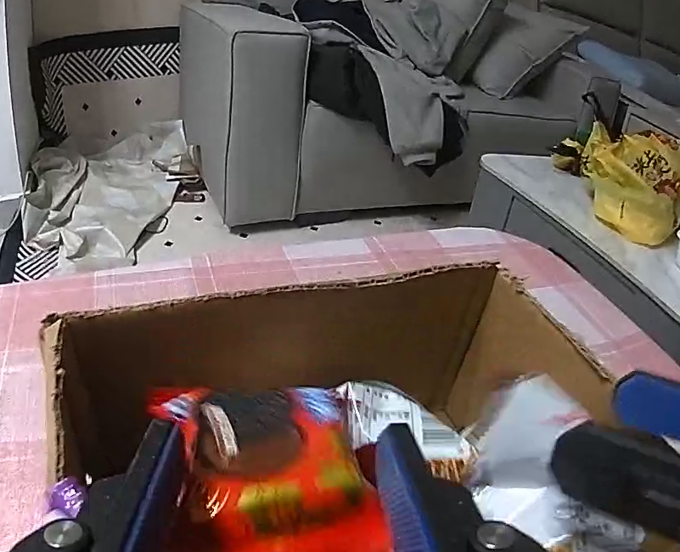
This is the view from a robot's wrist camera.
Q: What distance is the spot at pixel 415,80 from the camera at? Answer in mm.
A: Approximately 1895 millimetres
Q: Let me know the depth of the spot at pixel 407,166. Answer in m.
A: Approximately 2.006 metres
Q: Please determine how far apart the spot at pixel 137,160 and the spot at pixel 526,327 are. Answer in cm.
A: Approximately 229.8 centimetres
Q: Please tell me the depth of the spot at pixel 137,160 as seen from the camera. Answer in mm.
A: Approximately 2249 millimetres
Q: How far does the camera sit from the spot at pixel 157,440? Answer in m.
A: Approximately 0.100 metres
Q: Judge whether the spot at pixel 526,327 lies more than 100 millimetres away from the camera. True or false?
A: True
